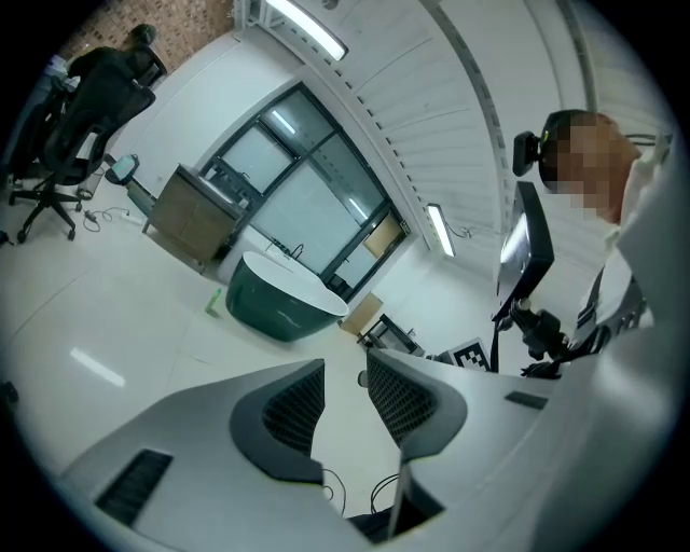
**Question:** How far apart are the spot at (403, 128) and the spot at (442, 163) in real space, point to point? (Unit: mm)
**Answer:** 689 millimetres

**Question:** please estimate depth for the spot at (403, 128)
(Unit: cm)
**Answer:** 166.3 centimetres

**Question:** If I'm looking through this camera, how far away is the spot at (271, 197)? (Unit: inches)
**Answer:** 83.3 inches

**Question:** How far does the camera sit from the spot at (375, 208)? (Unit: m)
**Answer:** 2.979 metres

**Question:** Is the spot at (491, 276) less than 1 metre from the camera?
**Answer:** no

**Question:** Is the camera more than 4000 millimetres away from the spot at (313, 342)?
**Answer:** no

